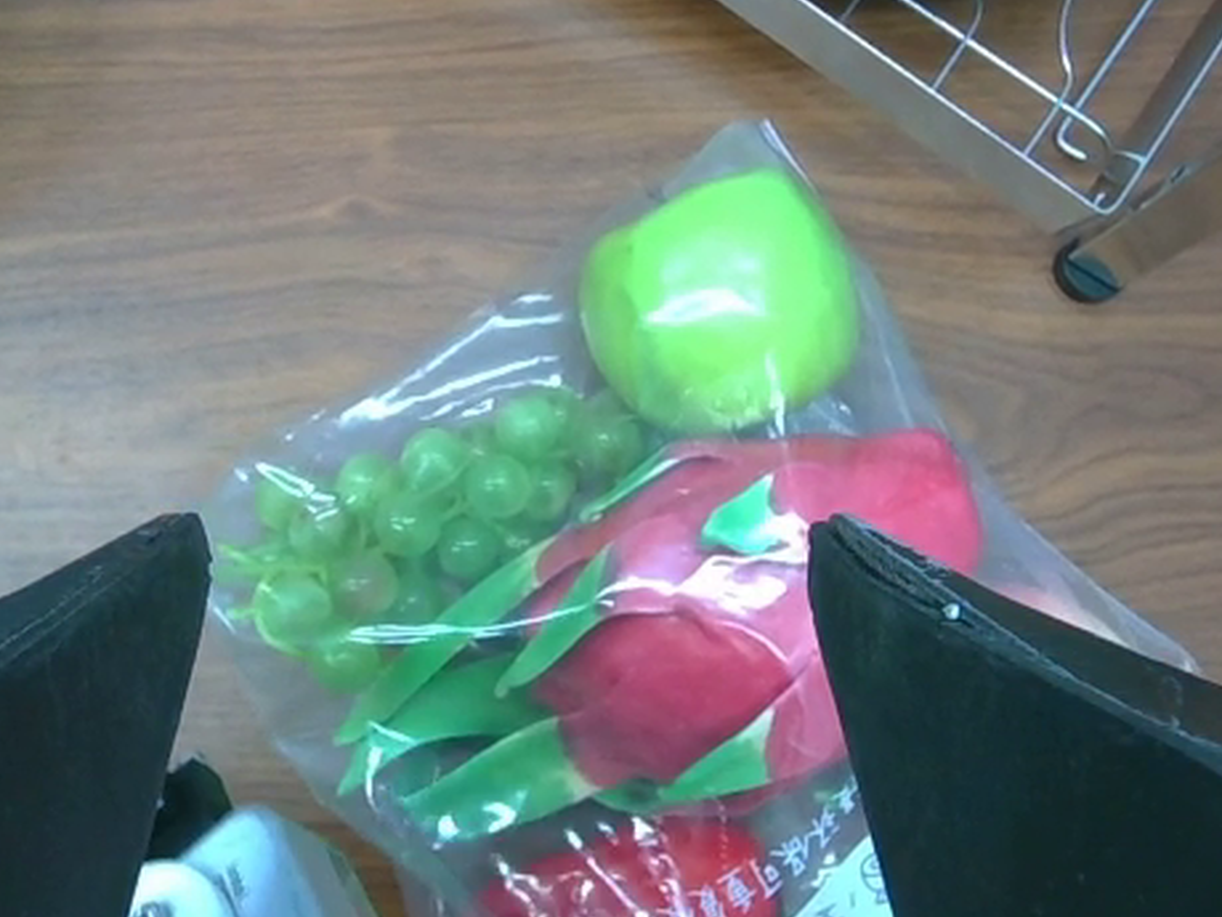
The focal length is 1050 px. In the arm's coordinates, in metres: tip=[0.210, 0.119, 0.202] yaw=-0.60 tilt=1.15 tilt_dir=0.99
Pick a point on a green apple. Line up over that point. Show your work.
Green apple: at (721, 317)
Spot straight below the gripper: (524, 629)
Error right in the image ≈ 0.053 m
Error up in the image ≈ 0.075 m
Image right, in the arm's axes = (cos(yaw), sin(yaw)) = (cos(-0.60), sin(-0.60)) = (0.825, -0.565)
Image up, in the arm's axes = (-sin(yaw), cos(yaw)) = (0.565, 0.825)
Move = error right * image right + error up * image up = 0.053 * (0.825, -0.565) + 0.075 * (0.565, 0.825) = (0.086, 0.032) m
Goal = tip + move = (0.210, 0.119) + (0.086, 0.032) = (0.296, 0.151) m
Distance to move = sqrt(0.086^2 + 0.032^2) = 0.092 m
Lined up before the move (within 0.02 m)? 0.092 >= 0.02, so no
